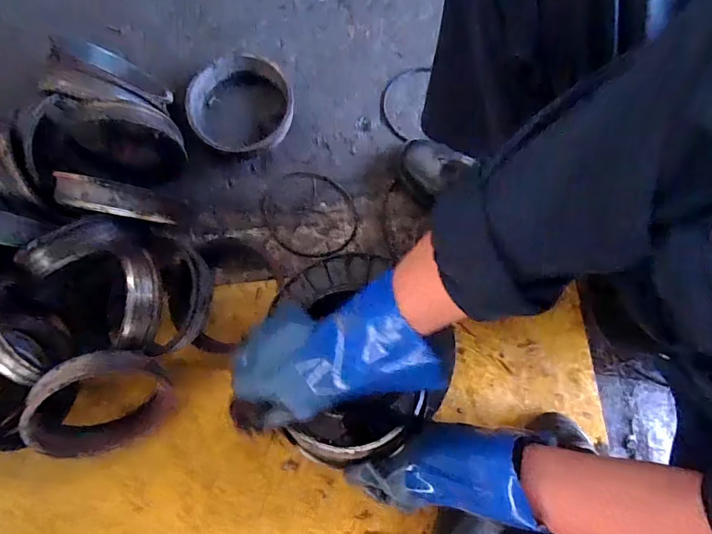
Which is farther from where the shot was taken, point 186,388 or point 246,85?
point 246,85

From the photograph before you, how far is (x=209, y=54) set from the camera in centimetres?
76.1

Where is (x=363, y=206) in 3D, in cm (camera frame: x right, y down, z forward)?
(1.2, -10.0, 71.8)

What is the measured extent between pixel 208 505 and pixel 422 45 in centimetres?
81.9

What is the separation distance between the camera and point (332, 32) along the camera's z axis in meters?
0.791

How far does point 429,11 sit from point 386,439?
29.10 inches

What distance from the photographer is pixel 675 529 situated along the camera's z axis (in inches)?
10.75

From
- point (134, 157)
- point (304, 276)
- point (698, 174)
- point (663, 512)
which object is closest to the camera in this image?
point (698, 174)

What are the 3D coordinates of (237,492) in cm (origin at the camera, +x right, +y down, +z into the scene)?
(-16.9, 32.2, 61.6)

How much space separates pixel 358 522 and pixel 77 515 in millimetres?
401

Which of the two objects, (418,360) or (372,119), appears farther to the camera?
(372,119)

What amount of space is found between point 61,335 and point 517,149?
66.8 cm

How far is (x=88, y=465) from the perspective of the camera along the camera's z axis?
633 mm

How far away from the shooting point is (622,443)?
0.621 meters

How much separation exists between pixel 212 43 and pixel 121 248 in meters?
0.410

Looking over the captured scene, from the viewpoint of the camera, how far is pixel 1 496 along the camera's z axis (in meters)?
0.628

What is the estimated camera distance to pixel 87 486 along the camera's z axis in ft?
2.057

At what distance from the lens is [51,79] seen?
58.5 centimetres

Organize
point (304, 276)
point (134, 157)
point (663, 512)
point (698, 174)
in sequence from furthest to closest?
point (134, 157), point (304, 276), point (663, 512), point (698, 174)

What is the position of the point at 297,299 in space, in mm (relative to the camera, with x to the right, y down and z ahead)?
(-77, 44, 571)

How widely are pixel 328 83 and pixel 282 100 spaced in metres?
0.086

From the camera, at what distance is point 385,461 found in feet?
1.359

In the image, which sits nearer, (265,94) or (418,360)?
(418,360)
